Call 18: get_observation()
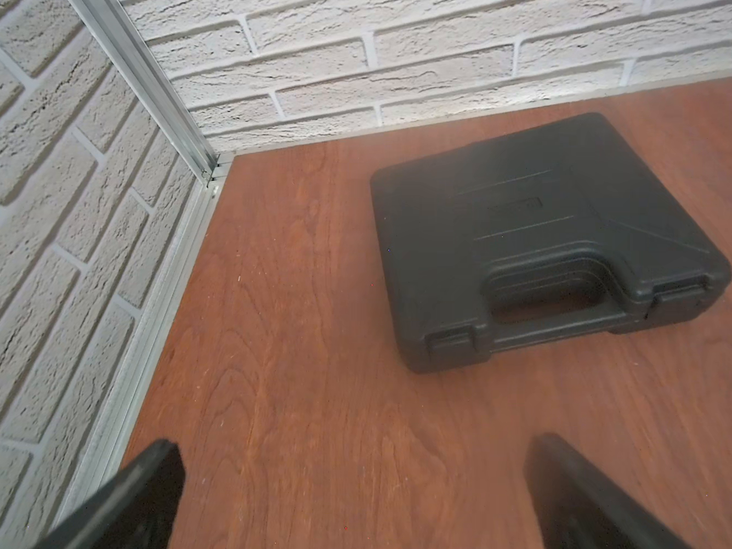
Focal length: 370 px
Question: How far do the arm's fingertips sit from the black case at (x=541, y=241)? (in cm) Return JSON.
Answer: {"value_cm": 24.3}

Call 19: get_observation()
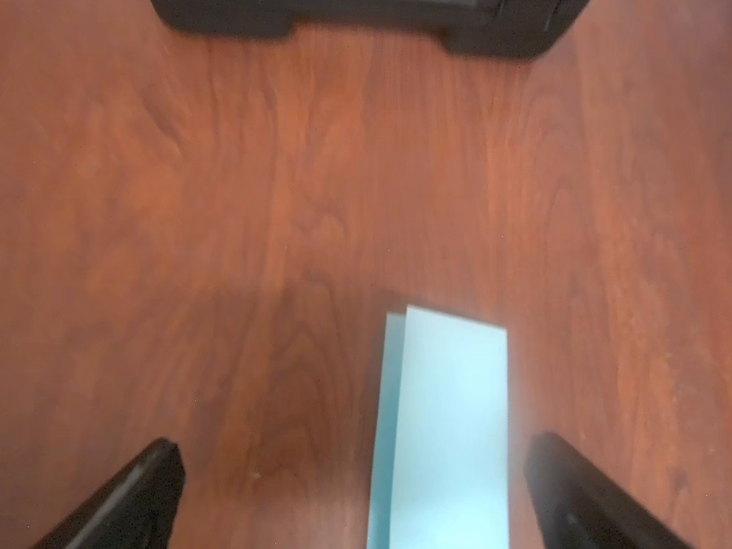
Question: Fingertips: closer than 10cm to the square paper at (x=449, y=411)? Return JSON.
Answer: {"value": true}

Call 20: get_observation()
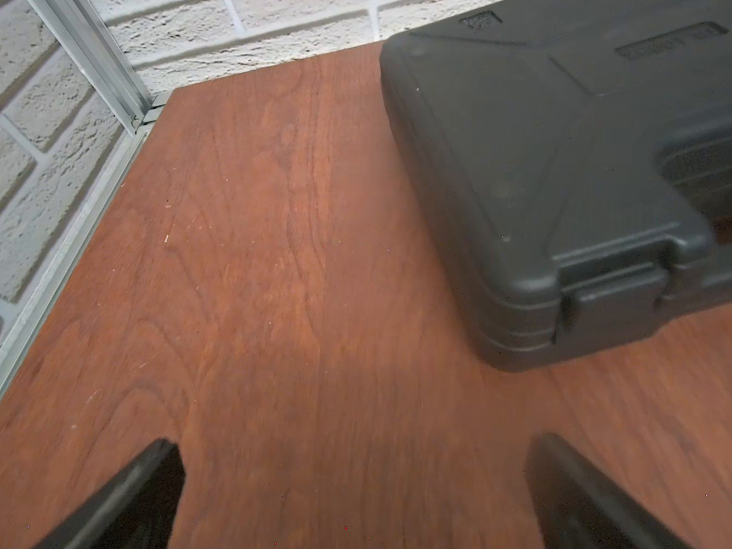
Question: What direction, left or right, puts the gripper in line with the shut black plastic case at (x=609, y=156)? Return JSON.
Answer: {"value": "right"}

